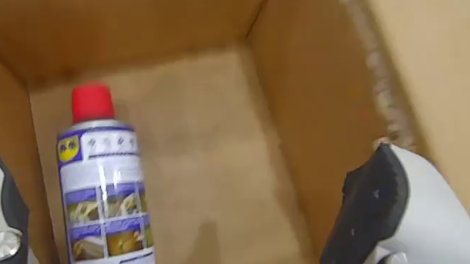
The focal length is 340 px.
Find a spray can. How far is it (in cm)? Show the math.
Location: (108, 221)
Edges: (65, 224), (147, 212)
Size in pixels = √((147 − 65)² + (224 − 212)²) = 83 px
Real size ≈ 5.8 cm
Depth = focal length × real size / size in pixels = 340 × 5.8 / 83 = 23.8 cm
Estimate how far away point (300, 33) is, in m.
0.240
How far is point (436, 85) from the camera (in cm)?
16.7
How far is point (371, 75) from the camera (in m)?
0.182
